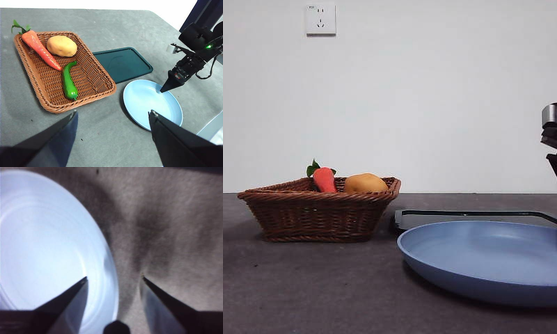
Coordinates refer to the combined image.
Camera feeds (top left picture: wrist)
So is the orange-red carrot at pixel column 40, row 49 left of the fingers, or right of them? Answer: left
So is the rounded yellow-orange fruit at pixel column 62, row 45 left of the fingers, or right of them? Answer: left
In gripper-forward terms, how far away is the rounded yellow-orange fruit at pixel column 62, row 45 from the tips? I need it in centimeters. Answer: 38.0 centimeters
